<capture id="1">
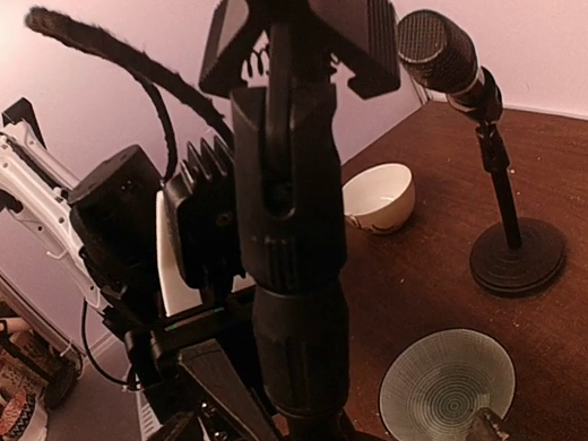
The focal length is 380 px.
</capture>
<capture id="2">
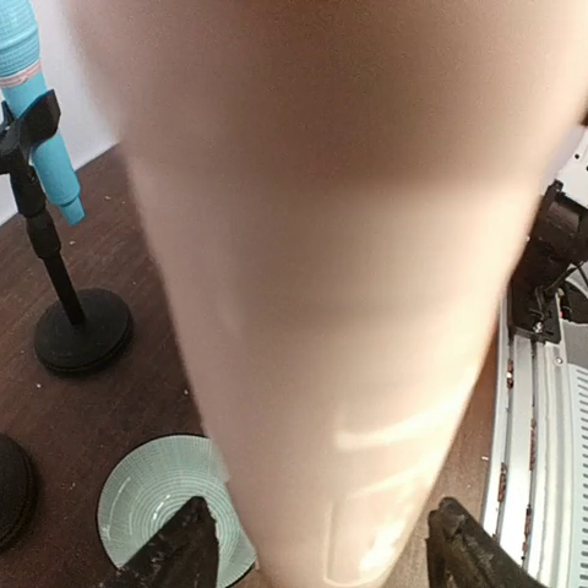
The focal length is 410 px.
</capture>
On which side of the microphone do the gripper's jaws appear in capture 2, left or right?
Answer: Right.
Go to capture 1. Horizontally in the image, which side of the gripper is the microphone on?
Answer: Right.
